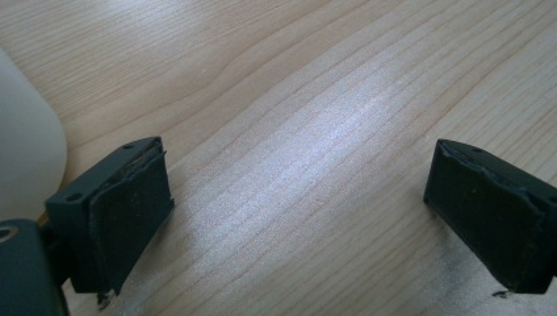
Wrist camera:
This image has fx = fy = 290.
### Which has the larger depth value, pixel <422, 92> or pixel <339, 245>? Tell me briefly.
That's pixel <422, 92>.

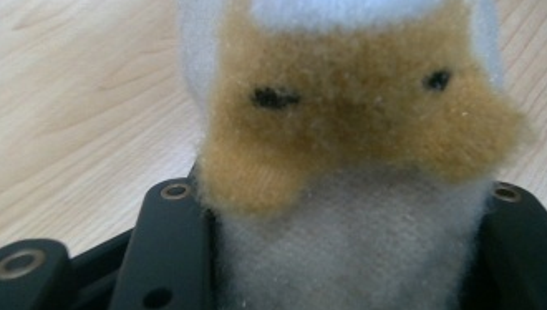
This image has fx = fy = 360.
### Which has the larger depth value, pixel <531, 27> or pixel <100, 309>? Tell me briefly.
That's pixel <531, 27>.

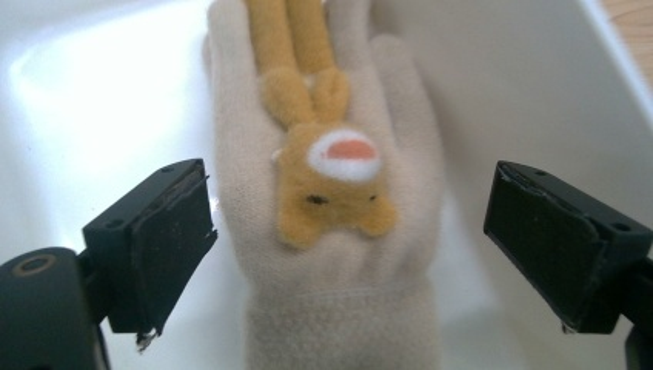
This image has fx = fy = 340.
### Which has the larger depth value, the cream knitted glove @ <331, 201> or pixel <190, 36>? Tell me briefly.
That's pixel <190, 36>.

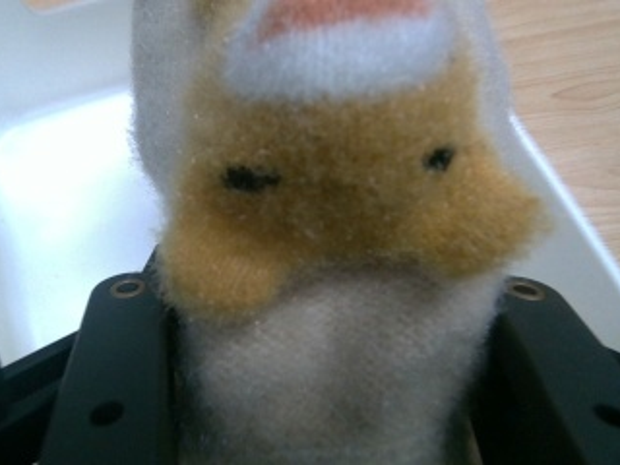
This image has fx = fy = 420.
### Which has the larger depth value, pixel <130, 231> or pixel <504, 409>? Tell me briefly.
That's pixel <130, 231>.

